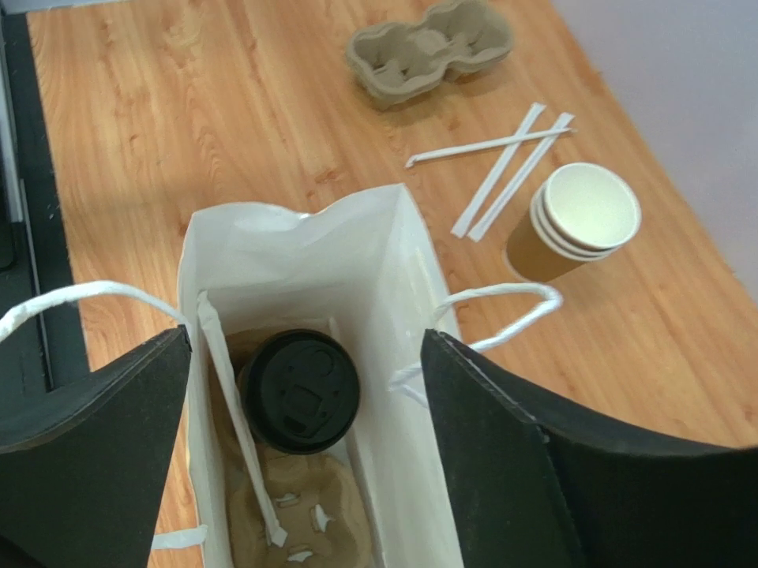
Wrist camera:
**Quick one: the takeout coffee or the pulp cup carrier, which is farther out from the camera?**
the pulp cup carrier

**Grasp planning: width of the takeout coffee?**
3.3 inches

**Can you tell how far the open paper bag is from the camera?**
11.5 inches

